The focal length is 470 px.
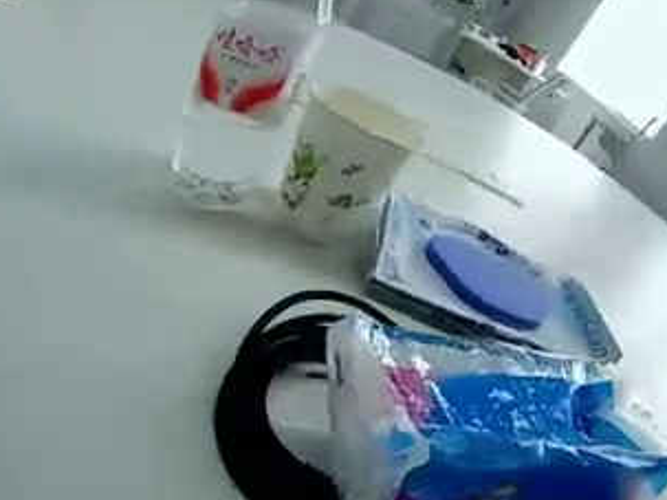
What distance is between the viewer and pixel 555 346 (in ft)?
0.978

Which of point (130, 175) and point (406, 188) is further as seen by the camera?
point (406, 188)

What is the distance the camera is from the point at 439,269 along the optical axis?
12.23 inches

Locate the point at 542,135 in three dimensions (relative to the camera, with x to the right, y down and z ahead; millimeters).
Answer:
(479, -286, 992)

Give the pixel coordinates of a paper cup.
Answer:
(346,157)

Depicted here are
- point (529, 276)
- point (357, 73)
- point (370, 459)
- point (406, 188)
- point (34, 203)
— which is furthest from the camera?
point (357, 73)

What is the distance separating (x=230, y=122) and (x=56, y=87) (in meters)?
0.203

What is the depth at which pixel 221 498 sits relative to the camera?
145mm

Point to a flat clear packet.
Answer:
(408, 265)

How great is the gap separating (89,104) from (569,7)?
208.39 inches

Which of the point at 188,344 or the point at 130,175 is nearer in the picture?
the point at 188,344

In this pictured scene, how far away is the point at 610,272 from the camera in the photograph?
0.520 meters

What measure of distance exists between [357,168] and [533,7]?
19.256ft

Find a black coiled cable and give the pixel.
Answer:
(256, 408)

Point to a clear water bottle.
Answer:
[247, 80]

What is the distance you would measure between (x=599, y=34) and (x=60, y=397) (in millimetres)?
4780

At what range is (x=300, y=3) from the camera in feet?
0.674

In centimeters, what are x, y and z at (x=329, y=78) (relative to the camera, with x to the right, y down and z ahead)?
(-0.7, -22.2, 56.9)

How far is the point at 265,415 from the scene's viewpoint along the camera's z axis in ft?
0.563

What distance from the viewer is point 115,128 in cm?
29.8

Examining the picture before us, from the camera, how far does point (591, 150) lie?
9.463 feet
